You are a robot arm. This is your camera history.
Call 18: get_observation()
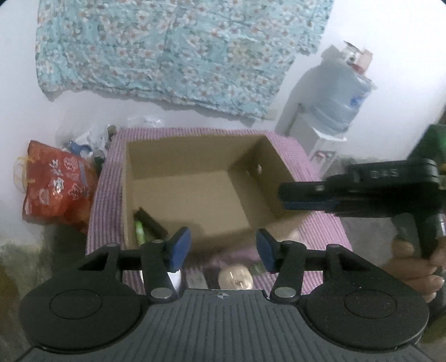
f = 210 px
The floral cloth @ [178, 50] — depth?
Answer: 28.6 inches
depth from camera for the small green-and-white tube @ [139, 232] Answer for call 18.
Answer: 13.1 inches
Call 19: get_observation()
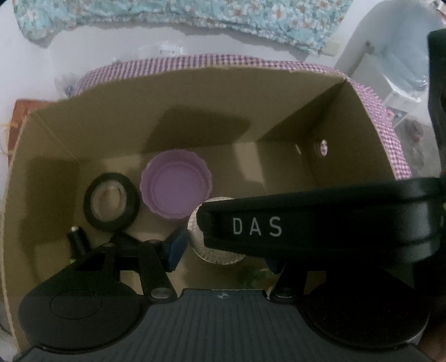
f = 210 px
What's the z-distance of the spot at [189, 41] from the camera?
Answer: 25.3 inches
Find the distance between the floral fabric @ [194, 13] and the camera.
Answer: 20.3 inches
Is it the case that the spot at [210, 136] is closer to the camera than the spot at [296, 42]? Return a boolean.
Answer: True
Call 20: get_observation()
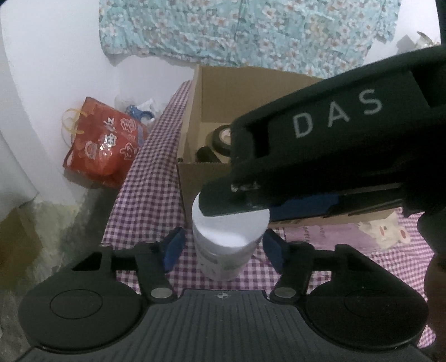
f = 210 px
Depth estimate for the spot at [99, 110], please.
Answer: 25.2 inches
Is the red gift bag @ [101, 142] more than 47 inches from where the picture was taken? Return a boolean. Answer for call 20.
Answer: False
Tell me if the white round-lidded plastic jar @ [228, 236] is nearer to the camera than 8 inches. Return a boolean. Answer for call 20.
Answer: True
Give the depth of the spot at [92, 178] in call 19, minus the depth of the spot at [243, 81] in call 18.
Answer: -27.6 inches
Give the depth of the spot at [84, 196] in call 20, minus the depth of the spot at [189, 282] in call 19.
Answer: 22.1 inches
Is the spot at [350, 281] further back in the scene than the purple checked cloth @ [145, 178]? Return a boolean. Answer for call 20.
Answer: False
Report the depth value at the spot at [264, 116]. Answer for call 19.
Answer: 7.8 inches
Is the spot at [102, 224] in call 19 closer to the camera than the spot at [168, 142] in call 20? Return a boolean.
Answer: True
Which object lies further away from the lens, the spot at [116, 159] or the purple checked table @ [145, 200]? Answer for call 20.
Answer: The spot at [116, 159]
